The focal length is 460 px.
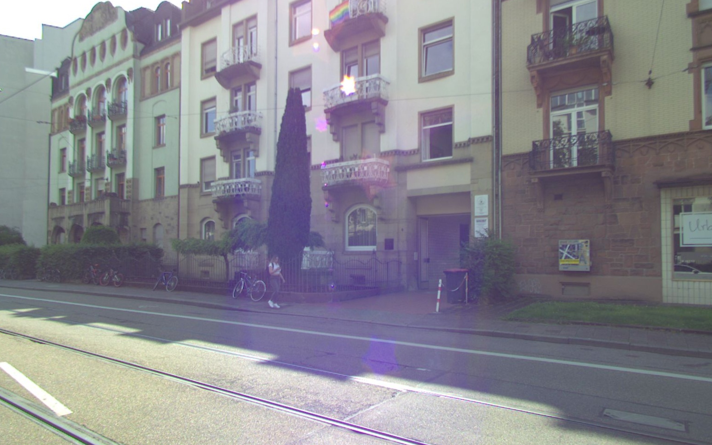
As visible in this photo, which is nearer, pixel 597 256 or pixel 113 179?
pixel 597 256

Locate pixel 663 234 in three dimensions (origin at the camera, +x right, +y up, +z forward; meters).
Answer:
(9.32, -0.39, 14.74)

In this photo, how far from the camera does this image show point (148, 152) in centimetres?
3104

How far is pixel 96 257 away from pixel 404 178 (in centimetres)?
1698

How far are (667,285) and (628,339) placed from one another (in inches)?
271

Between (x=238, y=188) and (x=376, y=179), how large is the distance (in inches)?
322

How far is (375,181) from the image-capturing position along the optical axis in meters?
19.2

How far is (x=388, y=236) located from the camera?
776 inches

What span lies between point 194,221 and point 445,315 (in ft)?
65.9

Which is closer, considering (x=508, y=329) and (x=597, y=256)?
(x=508, y=329)

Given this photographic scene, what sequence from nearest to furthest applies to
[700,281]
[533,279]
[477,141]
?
1. [700,281]
2. [533,279]
3. [477,141]

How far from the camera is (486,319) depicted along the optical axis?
11.5 metres

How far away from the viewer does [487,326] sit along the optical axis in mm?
10601

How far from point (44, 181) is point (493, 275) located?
155 ft

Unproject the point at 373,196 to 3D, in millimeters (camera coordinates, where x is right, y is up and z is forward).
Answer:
(688, 1042, 19254)

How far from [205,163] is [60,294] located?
11.6 m

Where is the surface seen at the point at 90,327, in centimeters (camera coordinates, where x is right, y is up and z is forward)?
(-576, -221, 954)

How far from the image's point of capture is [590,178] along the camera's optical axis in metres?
16.0

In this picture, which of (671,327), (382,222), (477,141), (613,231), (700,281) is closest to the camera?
(671,327)

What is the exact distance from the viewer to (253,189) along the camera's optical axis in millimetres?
23922

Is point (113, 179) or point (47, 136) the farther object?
point (47, 136)

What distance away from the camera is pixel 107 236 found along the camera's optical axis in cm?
2580

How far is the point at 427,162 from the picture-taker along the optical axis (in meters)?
19.4
